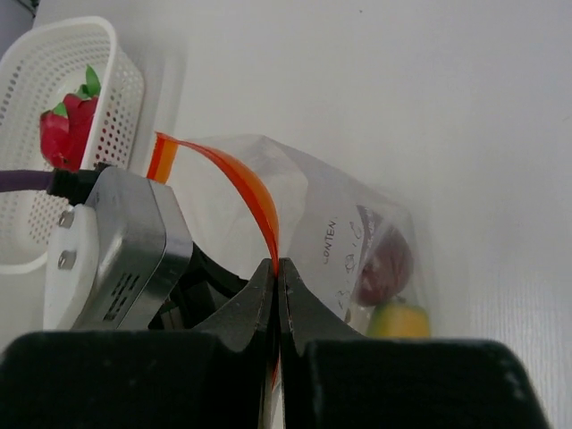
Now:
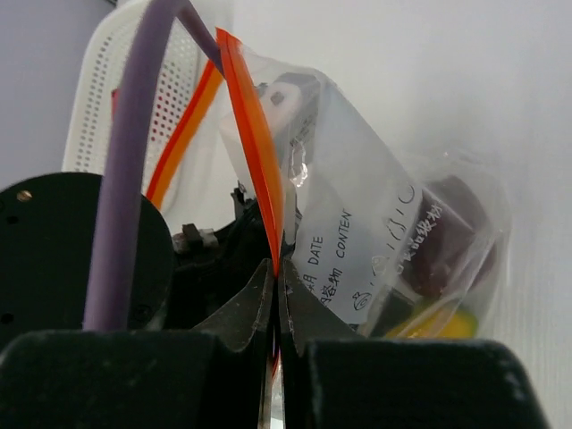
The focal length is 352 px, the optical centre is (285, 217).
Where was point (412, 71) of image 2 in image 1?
[369, 141]
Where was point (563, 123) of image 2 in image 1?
[490, 203]
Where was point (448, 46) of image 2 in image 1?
[399, 126]
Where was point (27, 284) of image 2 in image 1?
moved
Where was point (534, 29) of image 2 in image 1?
[465, 124]
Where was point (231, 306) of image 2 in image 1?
on the gripper
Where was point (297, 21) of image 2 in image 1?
[257, 75]
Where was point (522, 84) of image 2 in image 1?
[459, 167]
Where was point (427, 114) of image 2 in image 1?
[383, 182]
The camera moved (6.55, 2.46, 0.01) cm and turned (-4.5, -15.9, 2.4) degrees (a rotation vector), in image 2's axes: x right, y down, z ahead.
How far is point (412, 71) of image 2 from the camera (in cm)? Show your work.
Match in image 1: (369, 141)
Lens distortion: small
With the camera's turn undone = (369, 141) rotated by (4.5, 15.9, -2.4) degrees = (482, 94)
Shift in x = 482 - 412 = 70 px
Pixels from centre = 482 - 285 = 197 px
Depth = (focal length × move right - pixels from centre × move ahead) / shift = (352 × 6.55 - 197 × 0.01) / 70 = (2305.6 - 1.97) / 70 = 2303.63 / 70 = 32.9 cm
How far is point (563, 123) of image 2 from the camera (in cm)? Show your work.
Match in image 1: (490, 203)
Lens distortion: small
With the camera's turn undone = (490, 203) rotated by (4.5, 15.9, -2.4) degrees = (652, 155)
Shift in x = 652 - 563 = 89 px
Pixels from centre = 652 - 285 = 367 px
Depth = (focal length × move right - pixels from centre × move ahead) / shift = (352 × 6.55 - 367 × 0.01) / 89 = (2305.6 - 3.67) / 89 = 2301.93 / 89 = 25.9 cm
